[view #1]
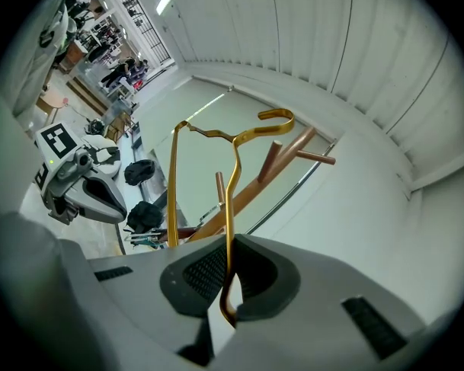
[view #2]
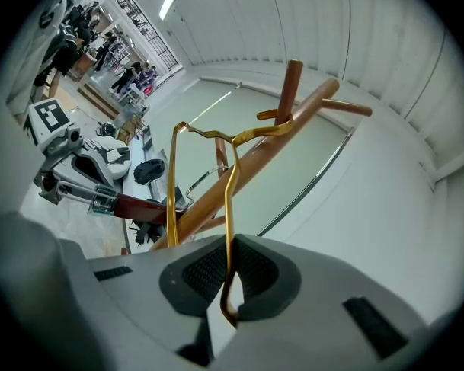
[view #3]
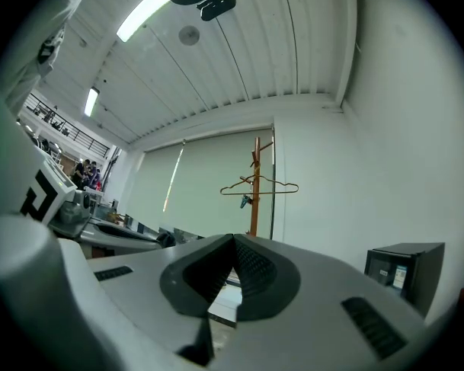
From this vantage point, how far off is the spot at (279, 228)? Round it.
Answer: 38 in
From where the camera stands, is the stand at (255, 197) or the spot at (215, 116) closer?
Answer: the stand at (255, 197)
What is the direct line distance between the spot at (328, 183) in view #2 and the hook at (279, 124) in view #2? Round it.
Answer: 26 in
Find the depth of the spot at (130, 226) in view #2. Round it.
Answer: 37 in
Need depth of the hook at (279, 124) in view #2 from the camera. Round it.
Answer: 5 in
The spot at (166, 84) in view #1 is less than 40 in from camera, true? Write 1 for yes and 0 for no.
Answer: 0
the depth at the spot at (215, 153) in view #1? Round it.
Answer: 48 in
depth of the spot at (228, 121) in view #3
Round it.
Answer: 66 in
